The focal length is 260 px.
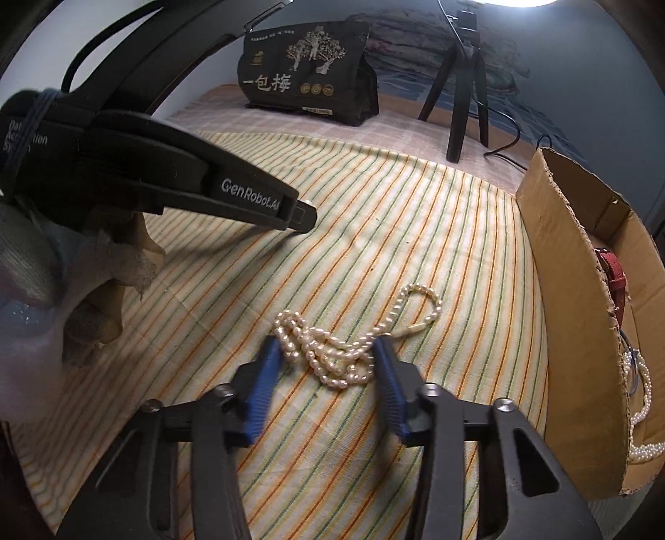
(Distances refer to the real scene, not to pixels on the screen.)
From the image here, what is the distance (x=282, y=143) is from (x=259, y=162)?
4.4 centimetres

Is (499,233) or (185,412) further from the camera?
(499,233)

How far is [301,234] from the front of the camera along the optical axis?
0.541 ft

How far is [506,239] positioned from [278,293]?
170 millimetres

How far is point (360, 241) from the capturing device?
16.1 cm

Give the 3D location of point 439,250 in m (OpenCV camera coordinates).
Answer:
(0.073, -0.017, 0.155)

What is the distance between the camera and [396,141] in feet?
0.842

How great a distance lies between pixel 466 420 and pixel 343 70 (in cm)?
34.7

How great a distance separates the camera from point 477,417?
6.5 cm

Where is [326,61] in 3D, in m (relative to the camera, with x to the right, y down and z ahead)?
(0.000, -0.275, 0.243)

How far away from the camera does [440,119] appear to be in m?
0.327

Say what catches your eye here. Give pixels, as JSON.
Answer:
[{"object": "pearl necklace", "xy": [332, 349]}, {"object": "cardboard box", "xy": [573, 312]}]

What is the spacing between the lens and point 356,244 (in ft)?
0.522

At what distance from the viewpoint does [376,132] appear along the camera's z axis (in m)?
0.273

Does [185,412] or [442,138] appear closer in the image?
[185,412]

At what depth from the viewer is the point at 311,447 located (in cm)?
9.2

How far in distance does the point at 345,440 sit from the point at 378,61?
3.755ft

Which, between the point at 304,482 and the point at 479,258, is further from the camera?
the point at 479,258
